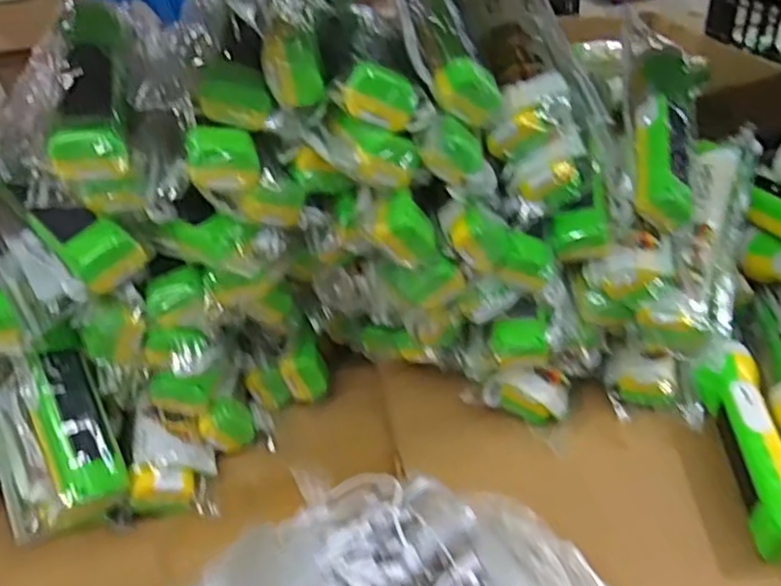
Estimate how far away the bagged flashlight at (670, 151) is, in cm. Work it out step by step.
Edges: (670, 46), (656, 229)
Real size ≈ 14.8 cm
Apparent size = √((670 - 656)² + (229 - 46)²) = 184 px
Focal length ≈ 640 px
Distance from the camera = focal length × real size / apparent size = 640 × 14.8 / 184 = 51.5 cm
